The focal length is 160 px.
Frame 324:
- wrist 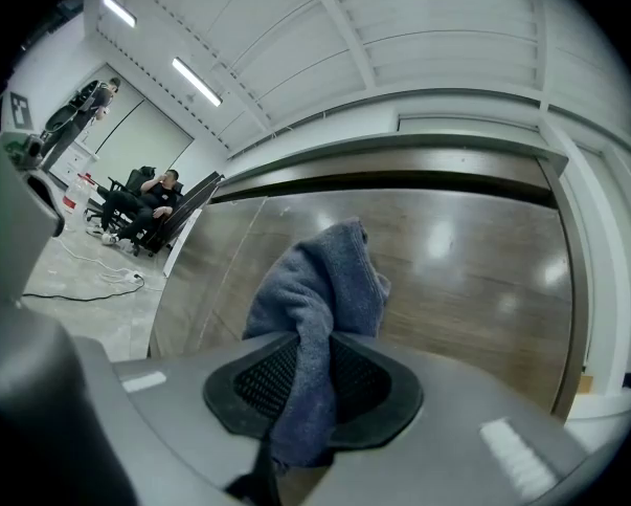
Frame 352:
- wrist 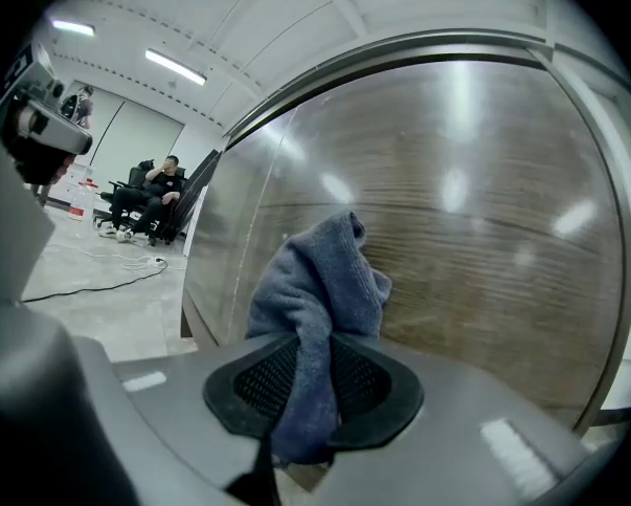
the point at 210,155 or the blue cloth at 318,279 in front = the blue cloth at 318,279
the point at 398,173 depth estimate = 3.7 inches
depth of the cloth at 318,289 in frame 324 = 4.2 inches
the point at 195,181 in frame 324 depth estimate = 108.1 inches
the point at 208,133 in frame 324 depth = 105.3 inches
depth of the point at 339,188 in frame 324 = 7.2 inches
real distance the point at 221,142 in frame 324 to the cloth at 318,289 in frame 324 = 175.3 inches
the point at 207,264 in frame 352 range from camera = 11.7 inches
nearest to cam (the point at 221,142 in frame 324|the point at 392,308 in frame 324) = the point at 392,308 in frame 324
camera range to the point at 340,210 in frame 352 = 4.7 inches
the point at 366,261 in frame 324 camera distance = 4.0 inches
